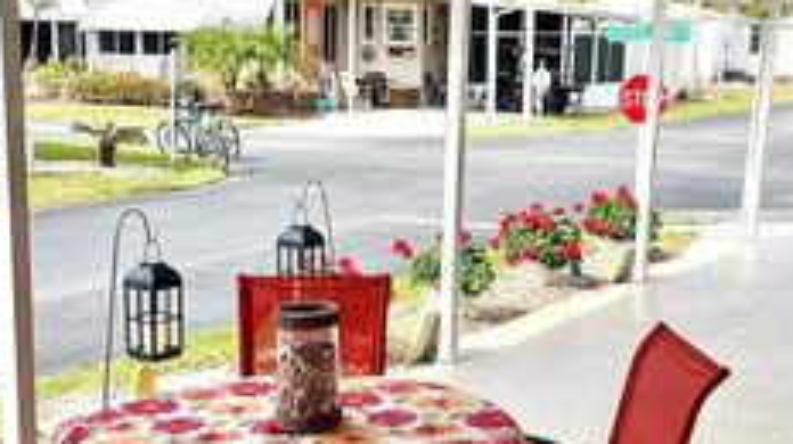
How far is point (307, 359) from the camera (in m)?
2.611
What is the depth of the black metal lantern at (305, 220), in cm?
414.5
